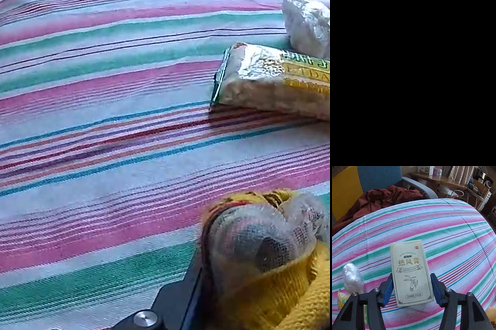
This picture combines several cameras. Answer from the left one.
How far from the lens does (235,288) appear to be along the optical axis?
0.265 feet

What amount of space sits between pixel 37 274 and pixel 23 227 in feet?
0.077

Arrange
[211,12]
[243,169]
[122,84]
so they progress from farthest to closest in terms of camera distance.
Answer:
[211,12], [122,84], [243,169]

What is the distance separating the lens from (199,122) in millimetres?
170

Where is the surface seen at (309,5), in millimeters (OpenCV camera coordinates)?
(100, -122, 201)

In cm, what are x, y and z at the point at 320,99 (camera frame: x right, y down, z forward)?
(8.4, -3.7, 16.0)

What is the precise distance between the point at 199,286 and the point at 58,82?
155mm

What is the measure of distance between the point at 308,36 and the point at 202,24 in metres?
0.084

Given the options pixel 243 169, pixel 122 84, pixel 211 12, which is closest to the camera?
pixel 243 169

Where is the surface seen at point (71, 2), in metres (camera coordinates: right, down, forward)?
(-0.097, -0.147, 0.264)

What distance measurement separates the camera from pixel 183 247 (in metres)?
0.128

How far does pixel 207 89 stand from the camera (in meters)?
0.187

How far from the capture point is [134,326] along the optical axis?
76mm

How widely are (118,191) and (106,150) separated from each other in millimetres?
25

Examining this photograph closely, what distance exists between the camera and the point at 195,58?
206 mm

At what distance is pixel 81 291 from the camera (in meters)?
0.117

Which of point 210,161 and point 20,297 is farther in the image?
point 210,161

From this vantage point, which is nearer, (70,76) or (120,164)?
(120,164)

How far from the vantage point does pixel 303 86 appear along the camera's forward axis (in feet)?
0.531

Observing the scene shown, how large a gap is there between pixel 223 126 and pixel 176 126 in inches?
0.99

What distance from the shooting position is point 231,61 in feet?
0.587

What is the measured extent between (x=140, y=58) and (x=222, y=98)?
6.9 centimetres

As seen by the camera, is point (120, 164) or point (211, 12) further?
point (211, 12)
